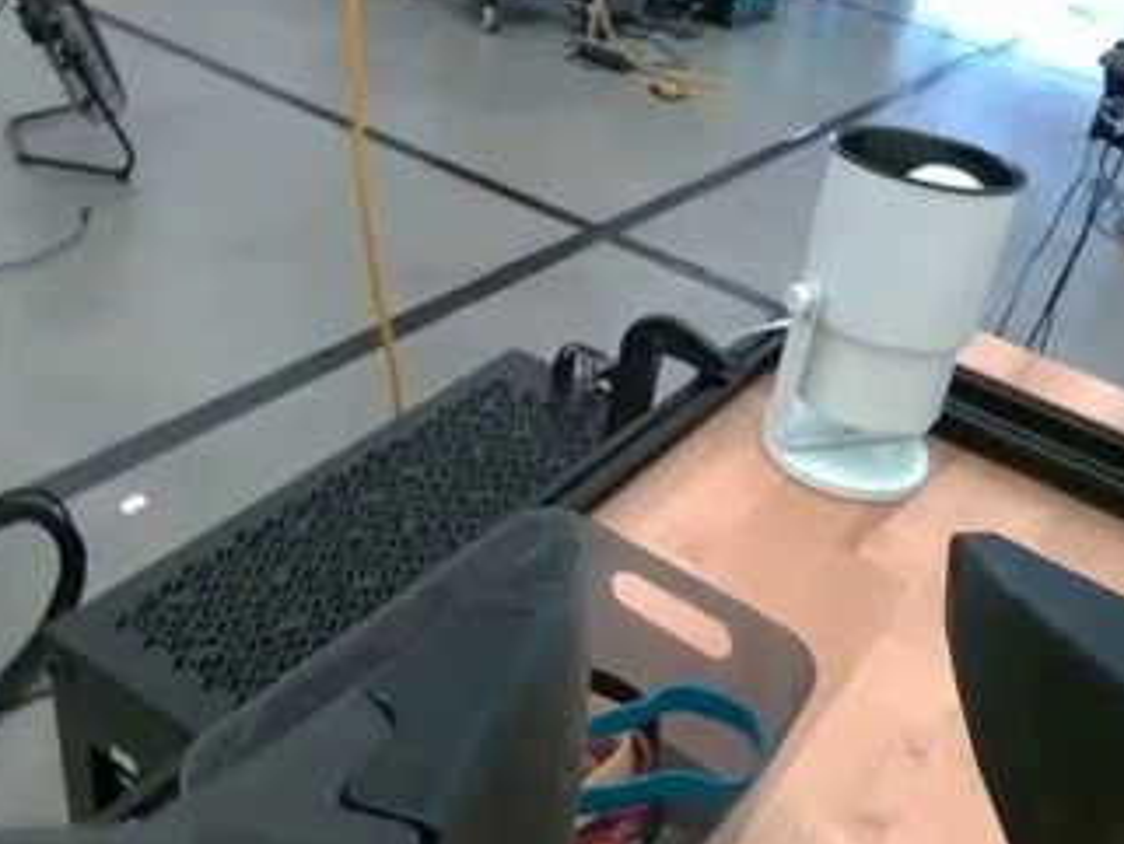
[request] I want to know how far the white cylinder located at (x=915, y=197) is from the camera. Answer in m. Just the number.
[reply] 0.567
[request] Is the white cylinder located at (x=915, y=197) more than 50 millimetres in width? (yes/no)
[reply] yes
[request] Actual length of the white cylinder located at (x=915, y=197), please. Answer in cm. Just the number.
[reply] 16.6
